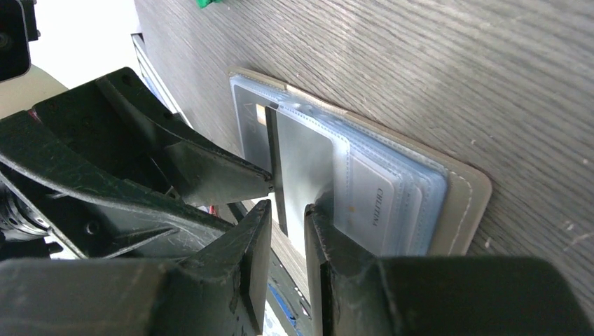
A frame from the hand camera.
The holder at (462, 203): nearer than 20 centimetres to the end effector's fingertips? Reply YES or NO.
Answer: YES
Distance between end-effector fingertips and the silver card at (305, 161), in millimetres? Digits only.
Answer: 25
